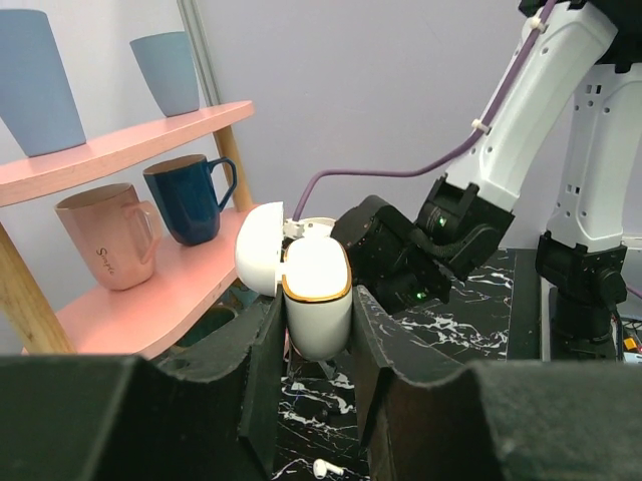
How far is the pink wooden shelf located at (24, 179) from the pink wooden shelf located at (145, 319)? around 16.7 cm
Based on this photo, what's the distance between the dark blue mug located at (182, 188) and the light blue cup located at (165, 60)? around 18.2 cm
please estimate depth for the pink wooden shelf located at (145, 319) around 39.4 cm
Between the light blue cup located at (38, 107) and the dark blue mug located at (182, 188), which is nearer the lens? the light blue cup
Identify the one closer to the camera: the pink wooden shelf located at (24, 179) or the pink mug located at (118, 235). the pink wooden shelf
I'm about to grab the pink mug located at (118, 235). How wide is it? around 10.1 cm
